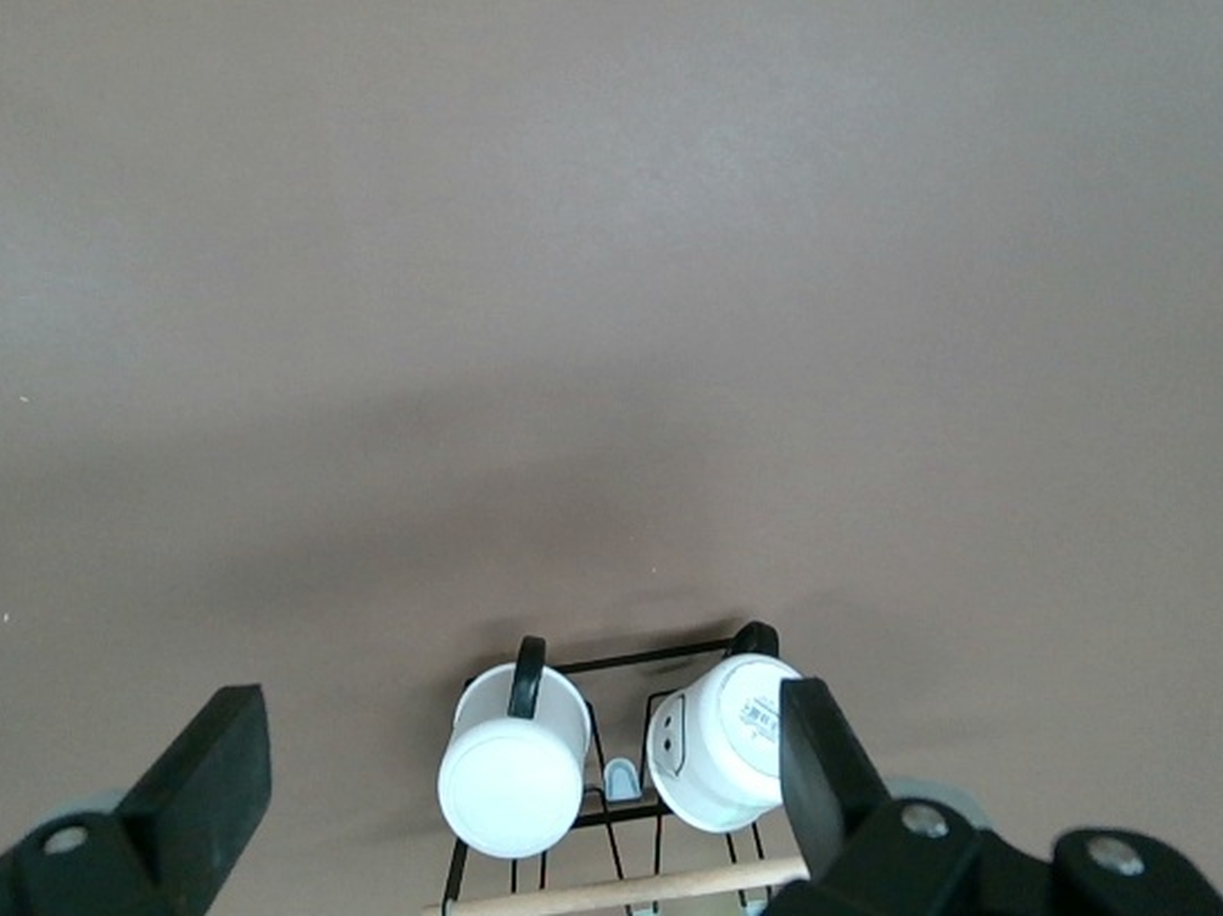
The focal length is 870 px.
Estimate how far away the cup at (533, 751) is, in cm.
53.0
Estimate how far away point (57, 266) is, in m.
0.62
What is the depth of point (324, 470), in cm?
64.0
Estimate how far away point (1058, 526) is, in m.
0.64
